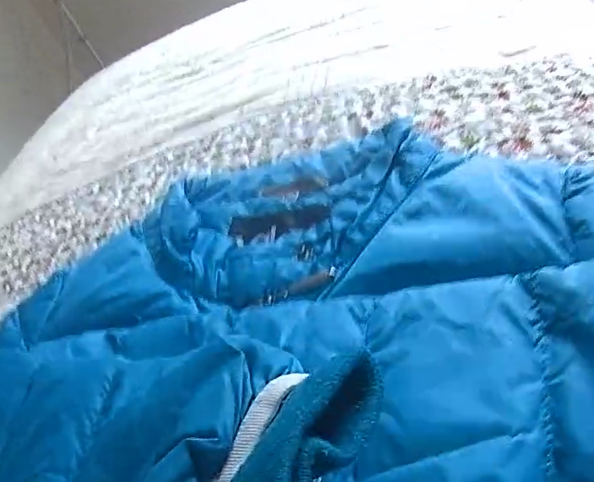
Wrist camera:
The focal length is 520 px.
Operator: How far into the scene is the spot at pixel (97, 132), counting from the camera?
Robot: 72.5 cm
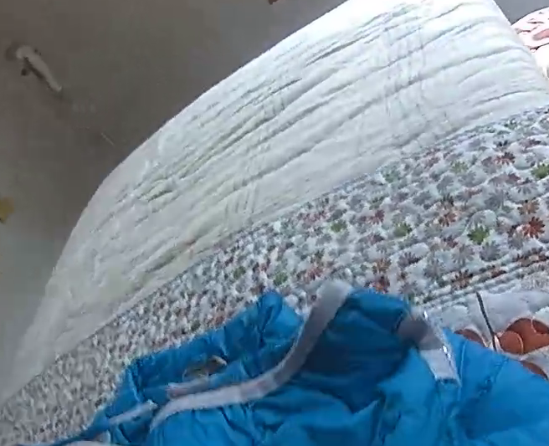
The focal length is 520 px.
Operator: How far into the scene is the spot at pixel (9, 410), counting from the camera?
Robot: 72.6 cm
